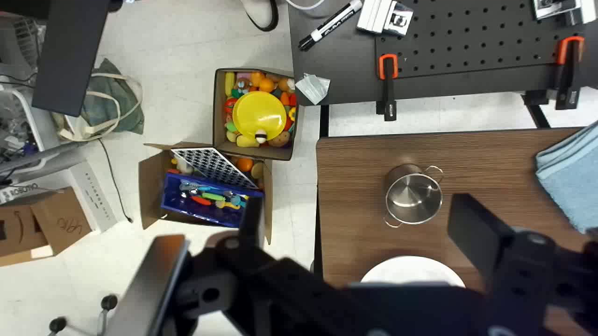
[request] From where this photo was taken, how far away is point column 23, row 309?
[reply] about 2230 millimeters
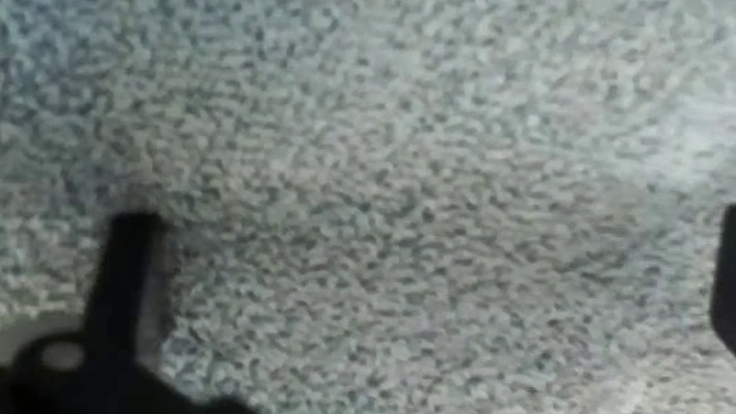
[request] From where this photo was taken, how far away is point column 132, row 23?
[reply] about 140 millimeters
